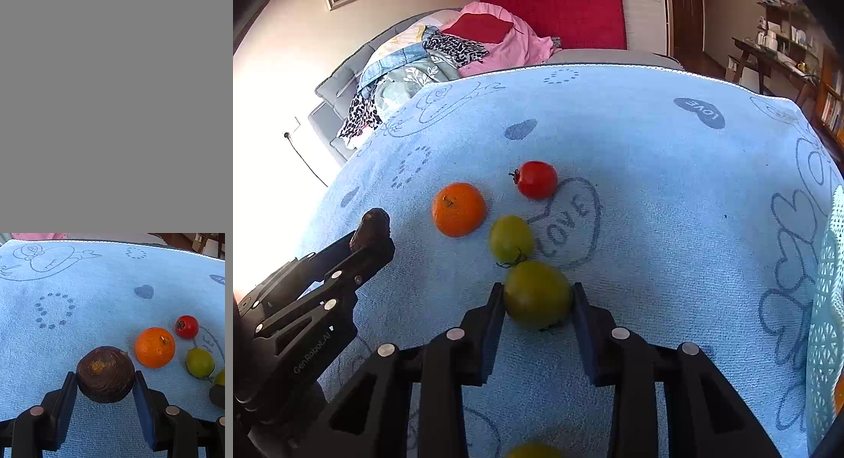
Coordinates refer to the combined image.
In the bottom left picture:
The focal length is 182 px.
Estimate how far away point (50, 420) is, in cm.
7.4
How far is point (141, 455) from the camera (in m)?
0.112
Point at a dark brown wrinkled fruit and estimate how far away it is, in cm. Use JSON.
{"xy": [105, 374], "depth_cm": 11.1}
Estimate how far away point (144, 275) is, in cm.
29.5
